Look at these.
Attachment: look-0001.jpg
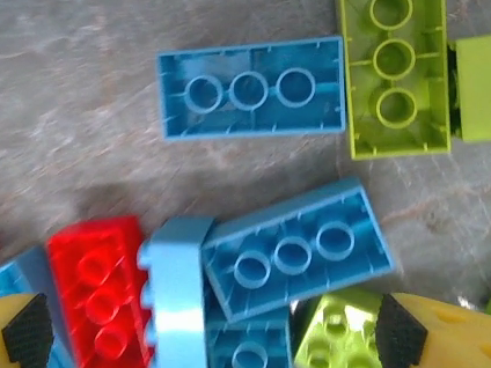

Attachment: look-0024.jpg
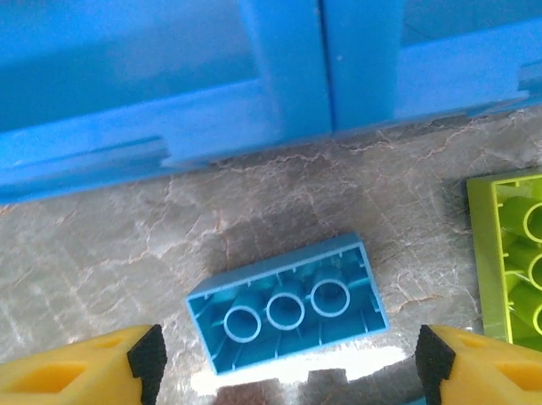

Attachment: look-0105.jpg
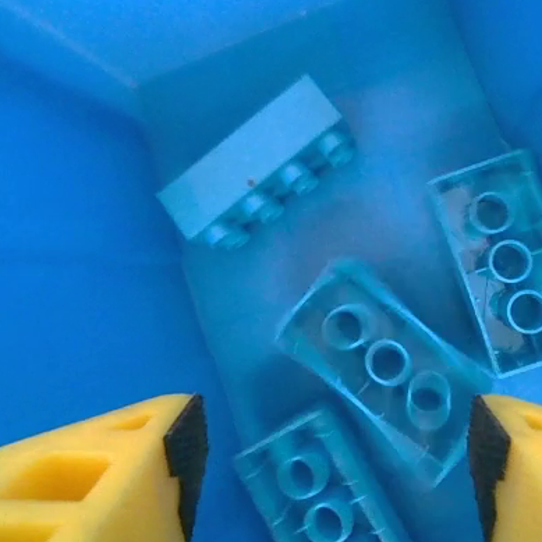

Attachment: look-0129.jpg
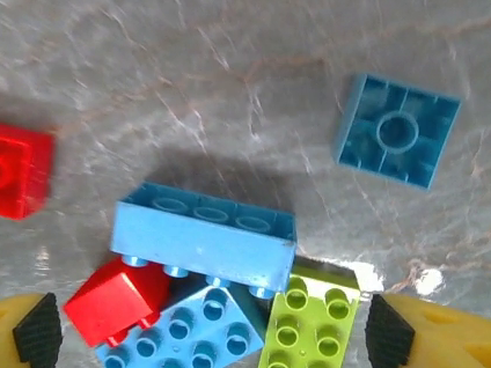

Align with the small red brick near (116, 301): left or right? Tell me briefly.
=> Going by the photo, left.
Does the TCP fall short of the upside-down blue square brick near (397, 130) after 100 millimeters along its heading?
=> no
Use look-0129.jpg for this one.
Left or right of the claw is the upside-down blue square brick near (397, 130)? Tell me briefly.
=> Right, that's it.
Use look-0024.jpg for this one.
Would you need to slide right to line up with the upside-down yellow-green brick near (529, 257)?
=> yes
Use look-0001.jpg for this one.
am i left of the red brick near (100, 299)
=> no
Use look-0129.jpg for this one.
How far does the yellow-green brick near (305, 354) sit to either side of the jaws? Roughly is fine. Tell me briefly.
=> 37 millimeters right, more or less.
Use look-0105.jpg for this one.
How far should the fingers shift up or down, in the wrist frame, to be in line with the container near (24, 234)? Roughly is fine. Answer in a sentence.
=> Go 13 millimeters up.
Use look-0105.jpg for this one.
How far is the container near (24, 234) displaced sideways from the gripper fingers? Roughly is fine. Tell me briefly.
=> Looks like 74 millimeters left.
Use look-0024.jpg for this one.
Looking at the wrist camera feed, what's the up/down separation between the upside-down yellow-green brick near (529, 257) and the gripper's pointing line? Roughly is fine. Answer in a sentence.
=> I'd say 10 millimeters up.
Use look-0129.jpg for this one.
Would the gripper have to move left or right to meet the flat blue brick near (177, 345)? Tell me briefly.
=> From what I can see, left.
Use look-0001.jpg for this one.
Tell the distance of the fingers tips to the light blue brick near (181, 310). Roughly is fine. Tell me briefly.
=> Estimated at 77 millimeters.
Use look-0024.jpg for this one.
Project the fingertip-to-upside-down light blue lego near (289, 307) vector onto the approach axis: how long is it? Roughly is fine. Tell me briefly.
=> Close to 30 millimeters.
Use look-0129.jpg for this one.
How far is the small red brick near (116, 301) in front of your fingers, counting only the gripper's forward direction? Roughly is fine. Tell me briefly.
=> 55 millimeters more.
